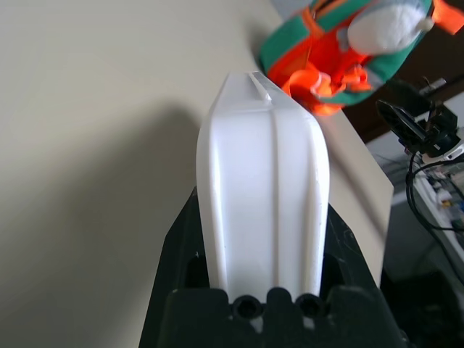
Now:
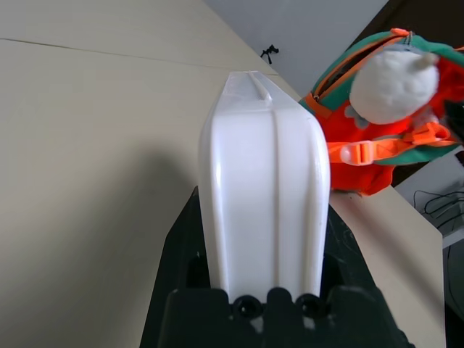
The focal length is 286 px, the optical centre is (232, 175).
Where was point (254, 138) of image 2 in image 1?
moved
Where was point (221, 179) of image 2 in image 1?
moved
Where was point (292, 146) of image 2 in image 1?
moved
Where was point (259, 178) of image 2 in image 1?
moved
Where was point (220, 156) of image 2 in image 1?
moved
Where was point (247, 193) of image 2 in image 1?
moved
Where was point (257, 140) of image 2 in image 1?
moved
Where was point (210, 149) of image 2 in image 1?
moved
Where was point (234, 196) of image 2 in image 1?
moved
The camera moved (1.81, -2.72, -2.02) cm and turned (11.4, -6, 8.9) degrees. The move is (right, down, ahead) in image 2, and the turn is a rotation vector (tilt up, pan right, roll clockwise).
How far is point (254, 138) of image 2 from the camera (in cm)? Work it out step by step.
In image 1: it moved, so can't triangulate
Depth ≈ 6.5 cm
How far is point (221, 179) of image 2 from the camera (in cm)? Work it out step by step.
In image 1: it moved, so can't triangulate
Depth ≈ 6.4 cm
